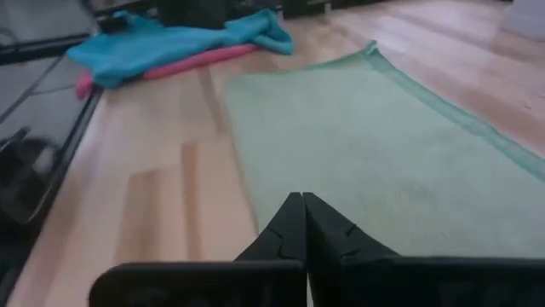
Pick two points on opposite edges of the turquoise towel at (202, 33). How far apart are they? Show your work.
Real span: about 31.4 cm
Endpoints: (72, 58), (277, 19)
Span in pixels = sqrt((277 - 72)^2 + (58 - 19)^2) = 209 px
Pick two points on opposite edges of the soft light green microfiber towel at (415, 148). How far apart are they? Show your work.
Real span: about 23.5 cm
Endpoints: (235, 145), (528, 151)
Span in pixels = sqrt((528 - 235)^2 + (151 - 145)^2) = 293 px
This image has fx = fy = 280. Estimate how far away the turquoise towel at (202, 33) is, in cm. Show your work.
Depth = focal length * real span / span in pixels = 280 * 31.4 / 209 = 42.1 cm
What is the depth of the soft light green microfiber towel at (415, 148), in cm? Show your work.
Depth = focal length * real span / span in pixels = 280 * 23.5 / 293 = 22.5 cm
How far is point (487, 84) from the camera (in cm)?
30.2
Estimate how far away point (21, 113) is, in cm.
32.6
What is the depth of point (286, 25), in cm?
54.3
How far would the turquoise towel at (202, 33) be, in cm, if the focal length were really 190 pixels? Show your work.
Depth = focal length * real span / span in pixels = 190 * 31.4 / 209 = 28.5 cm
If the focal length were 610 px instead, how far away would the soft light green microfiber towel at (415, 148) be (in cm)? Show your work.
Depth = focal length * real span / span in pixels = 610 * 23.5 / 293 = 48.9 cm
